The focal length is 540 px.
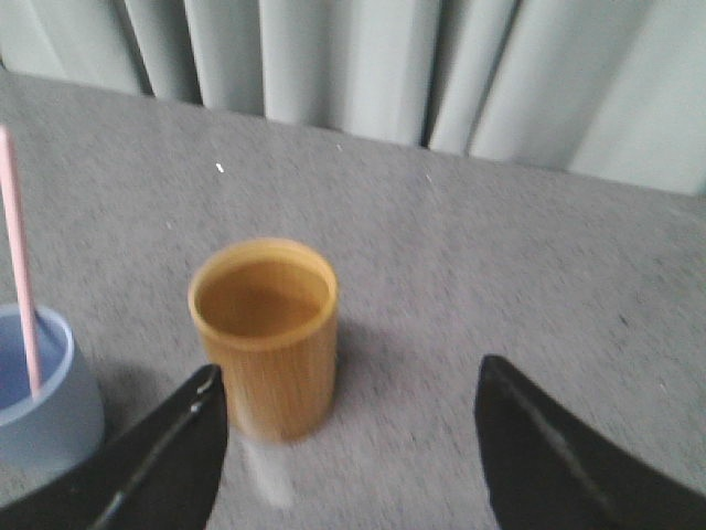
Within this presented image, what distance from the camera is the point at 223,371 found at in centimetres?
30.3

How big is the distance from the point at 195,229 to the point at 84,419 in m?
0.226

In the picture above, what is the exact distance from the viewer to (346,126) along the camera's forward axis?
25.37 inches

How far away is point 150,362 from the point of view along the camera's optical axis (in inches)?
16.39

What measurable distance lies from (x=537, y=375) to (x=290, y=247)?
0.225m

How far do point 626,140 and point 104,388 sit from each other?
1.770 ft

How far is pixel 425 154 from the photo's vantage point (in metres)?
0.605

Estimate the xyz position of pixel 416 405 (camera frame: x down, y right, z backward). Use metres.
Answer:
(0.112, 0.049, -0.399)

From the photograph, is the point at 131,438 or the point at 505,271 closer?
the point at 131,438

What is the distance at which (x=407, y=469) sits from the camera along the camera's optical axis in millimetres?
367

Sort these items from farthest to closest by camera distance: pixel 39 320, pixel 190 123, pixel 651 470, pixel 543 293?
pixel 190 123
pixel 543 293
pixel 39 320
pixel 651 470

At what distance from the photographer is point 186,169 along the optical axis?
57.6 cm

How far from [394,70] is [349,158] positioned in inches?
4.05

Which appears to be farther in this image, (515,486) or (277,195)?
(277,195)

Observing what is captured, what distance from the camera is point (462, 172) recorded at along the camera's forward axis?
58.4 centimetres

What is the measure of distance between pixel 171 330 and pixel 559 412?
39.2 cm

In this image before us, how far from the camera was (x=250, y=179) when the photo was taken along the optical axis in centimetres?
56.7

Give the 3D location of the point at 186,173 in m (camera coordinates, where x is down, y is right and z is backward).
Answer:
(-0.082, -0.170, -0.570)

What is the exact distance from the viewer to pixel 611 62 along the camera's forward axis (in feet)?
1.711

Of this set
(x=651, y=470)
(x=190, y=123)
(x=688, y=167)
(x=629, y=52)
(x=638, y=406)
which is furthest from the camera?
(x=190, y=123)

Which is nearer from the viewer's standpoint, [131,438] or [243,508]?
[131,438]

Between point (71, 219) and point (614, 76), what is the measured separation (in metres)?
0.541

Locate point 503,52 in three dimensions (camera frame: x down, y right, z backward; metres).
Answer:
(-0.191, 0.147, -0.522)
